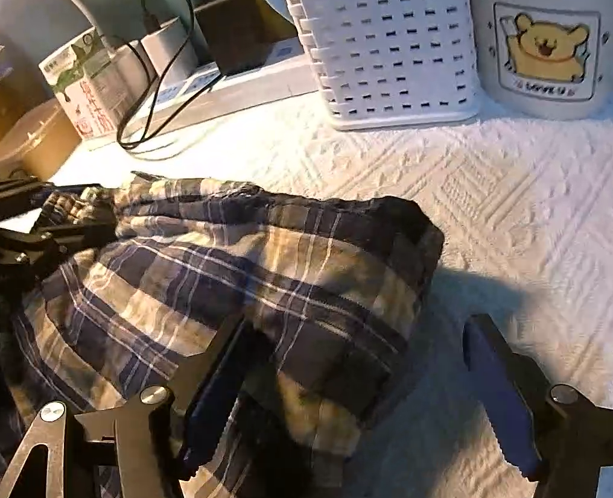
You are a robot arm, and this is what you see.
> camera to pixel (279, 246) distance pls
113 mm
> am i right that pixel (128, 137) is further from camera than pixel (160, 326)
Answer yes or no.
yes
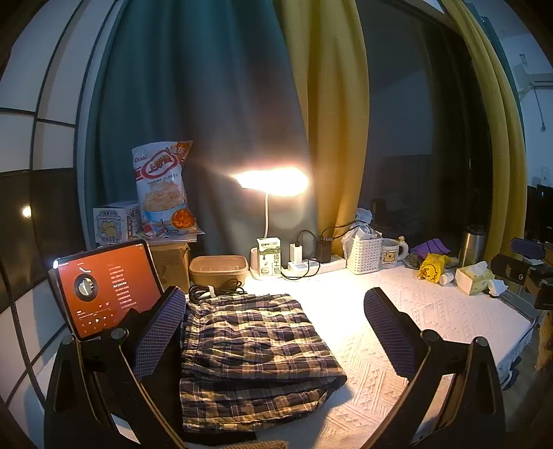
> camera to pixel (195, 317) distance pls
336 mm
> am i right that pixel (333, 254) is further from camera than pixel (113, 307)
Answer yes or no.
yes
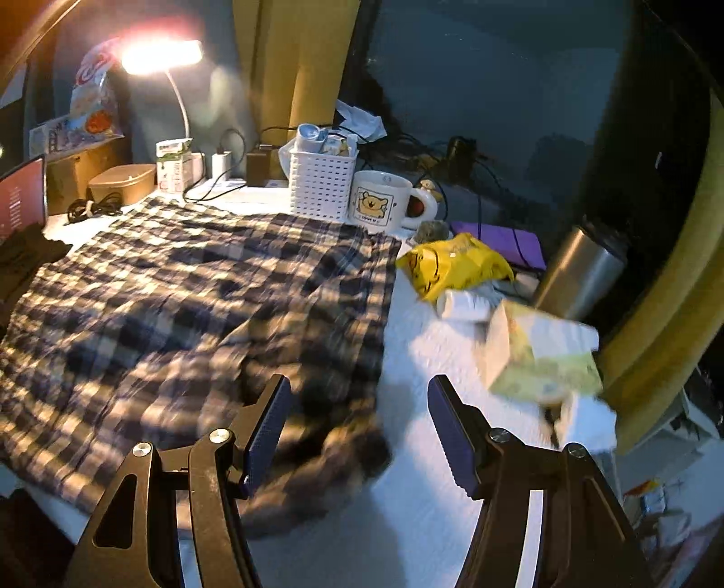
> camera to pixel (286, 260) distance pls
340 mm
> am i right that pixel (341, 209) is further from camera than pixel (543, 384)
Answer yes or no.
yes
